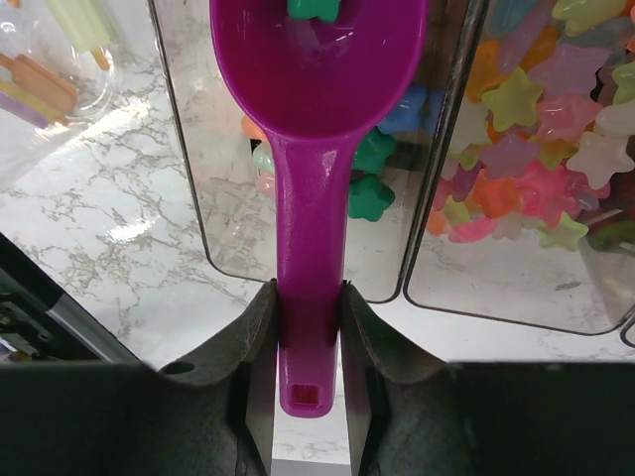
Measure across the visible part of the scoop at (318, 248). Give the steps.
Physical size ≈ 12.9 cm
Edges: (318, 20), (318, 416)
Size in pixels = 416 - 20 = 396 px
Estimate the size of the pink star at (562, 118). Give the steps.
Physical size ≈ 1.8 cm
Edges: (540, 118), (594, 118)
Size in pixels = 594 - 540 = 54 px
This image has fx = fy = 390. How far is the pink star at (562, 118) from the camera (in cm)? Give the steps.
Depth = focal length × physical size / size in pixels = 390 × 1.8 / 54 = 13.0 cm
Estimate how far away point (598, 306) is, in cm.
21.4
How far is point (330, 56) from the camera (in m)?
0.102
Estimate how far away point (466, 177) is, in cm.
15.9
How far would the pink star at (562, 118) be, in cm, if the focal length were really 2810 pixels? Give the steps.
Depth = focal length × physical size / size in pixels = 2810 × 1.8 / 54 = 93.7 cm
